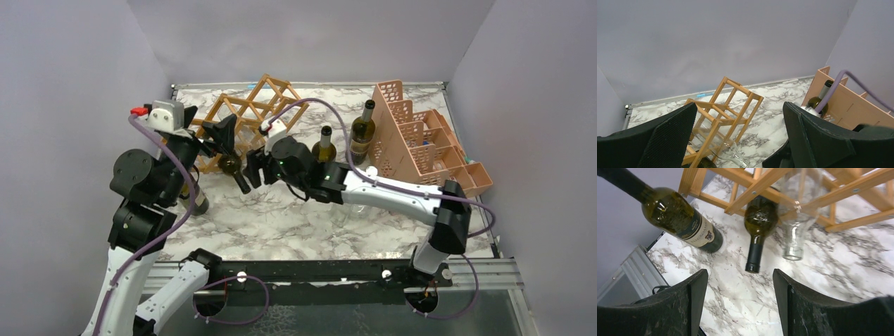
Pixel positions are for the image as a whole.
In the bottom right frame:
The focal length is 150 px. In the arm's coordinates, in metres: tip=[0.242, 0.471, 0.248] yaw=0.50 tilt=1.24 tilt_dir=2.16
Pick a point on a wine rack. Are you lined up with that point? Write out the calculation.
Wine rack: at (761, 187)
Where the gripper would land if lowered straight down: (770, 293)
Error right in the image ≈ 0.017 m, ignoring height (the point only appears left of the landing spot because of the viewpoint)
Error up in the image ≈ 0.150 m
Image right, in the arm's axes = (cos(yaw), sin(yaw)) = (cos(0.50), sin(0.50)) = (0.878, 0.479)
Image up, in the arm's axes = (-sin(yaw), cos(yaw)) = (-0.479, 0.878)
Move = error right × image right + error up × image up = 0.017 × (0.878, 0.479) + 0.150 × (-0.479, 0.878) = (-0.057, 0.140) m
New position = tip + move = (0.242, 0.471) + (-0.057, 0.140) = (0.185, 0.611) m
Distance to move = √((-0.057)² + 0.140²) = 0.151 m
Lined up (within 0.02 m)? 0.151 ≥ 0.02, so no
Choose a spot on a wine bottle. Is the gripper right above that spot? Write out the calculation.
Wine bottle: at (760, 220)
Where the gripper would land if lowered straight down: (770, 293)
Error right in the image ≈ 0.001 m
Error up in the image ≈ 0.132 m
Image right, in the arm's axes = (cos(yaw), sin(yaw)) = (cos(0.50), sin(0.50)) = (0.878, 0.479)
Image up, in the arm's axes = (-sin(yaw), cos(yaw)) = (-0.479, 0.878)
Move = error right × image right + error up × image up = 0.001 × (0.878, 0.479) + 0.132 × (-0.479, 0.878) = (-0.062, 0.116) m
New position = tip + move = (0.242, 0.471) + (-0.062, 0.116) = (0.180, 0.587) m
Distance to move = √((-0.062)² + 0.116²) = 0.132 m
Lined up (within 0.02 m)? 0.132 ≥ 0.02, so no
